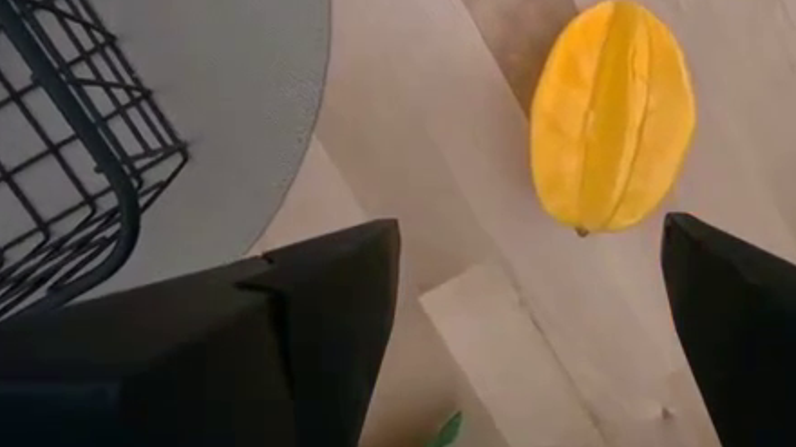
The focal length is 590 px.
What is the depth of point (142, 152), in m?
0.278
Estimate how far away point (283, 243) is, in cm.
29.0
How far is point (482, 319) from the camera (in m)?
0.308
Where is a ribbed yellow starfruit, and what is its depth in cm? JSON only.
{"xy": [614, 116], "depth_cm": 23.6}
